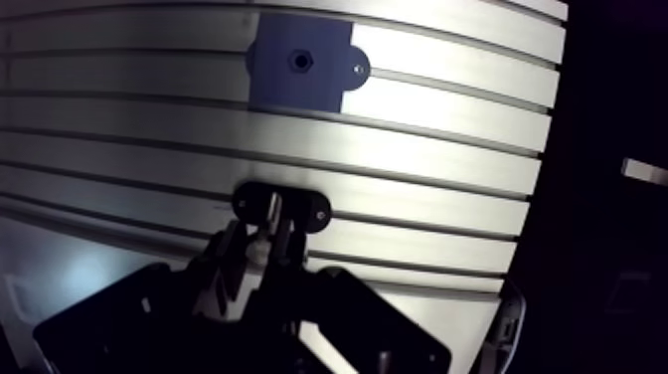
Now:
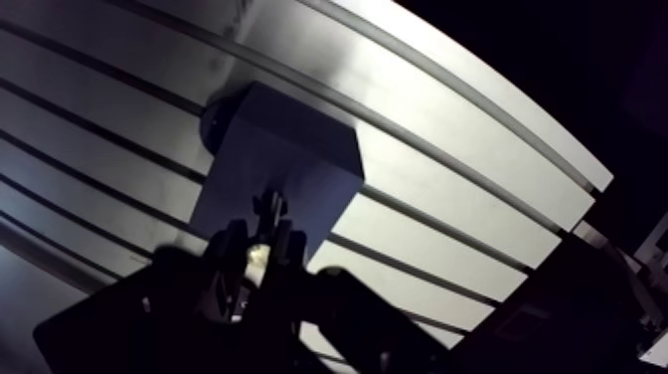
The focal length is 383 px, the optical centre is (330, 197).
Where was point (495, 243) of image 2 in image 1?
[501, 90]
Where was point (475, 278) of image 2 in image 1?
[503, 130]
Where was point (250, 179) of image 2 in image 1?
[282, 47]
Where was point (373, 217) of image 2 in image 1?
[392, 94]
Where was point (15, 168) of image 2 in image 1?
[105, 163]
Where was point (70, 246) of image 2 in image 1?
[159, 220]
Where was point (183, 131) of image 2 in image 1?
[235, 75]
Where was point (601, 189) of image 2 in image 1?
[564, 19]
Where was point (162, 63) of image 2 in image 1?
[210, 33]
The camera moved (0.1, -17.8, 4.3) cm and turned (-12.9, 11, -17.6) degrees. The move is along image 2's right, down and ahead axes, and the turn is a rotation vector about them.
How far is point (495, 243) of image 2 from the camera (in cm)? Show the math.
Same point in image 1: (501, 90)
Lens distortion: too large to triangulate
Depth by eye ≈ 30.8 cm
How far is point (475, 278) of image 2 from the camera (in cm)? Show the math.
Same point in image 1: (503, 130)
Lens distortion: too large to triangulate
Depth by eye ≈ 33.0 cm
